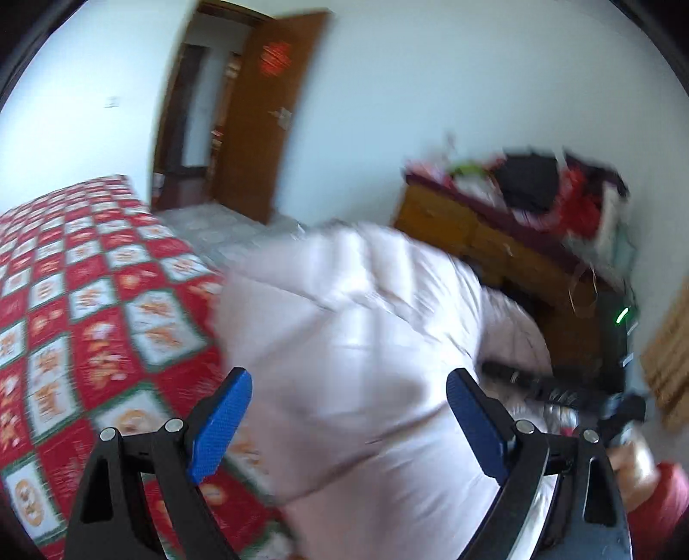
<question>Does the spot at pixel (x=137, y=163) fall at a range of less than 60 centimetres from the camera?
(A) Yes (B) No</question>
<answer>B</answer>
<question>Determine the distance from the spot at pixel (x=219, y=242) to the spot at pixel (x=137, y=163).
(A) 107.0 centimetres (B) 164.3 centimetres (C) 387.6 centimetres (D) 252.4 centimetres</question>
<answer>A</answer>
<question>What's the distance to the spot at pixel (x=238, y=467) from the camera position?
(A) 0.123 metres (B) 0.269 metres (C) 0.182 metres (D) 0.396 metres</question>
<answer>C</answer>
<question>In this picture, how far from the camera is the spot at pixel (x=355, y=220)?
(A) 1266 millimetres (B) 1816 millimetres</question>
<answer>B</answer>
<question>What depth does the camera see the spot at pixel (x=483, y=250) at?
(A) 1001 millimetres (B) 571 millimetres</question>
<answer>A</answer>
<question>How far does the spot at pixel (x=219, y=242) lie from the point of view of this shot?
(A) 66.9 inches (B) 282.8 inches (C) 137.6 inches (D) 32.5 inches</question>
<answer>A</answer>
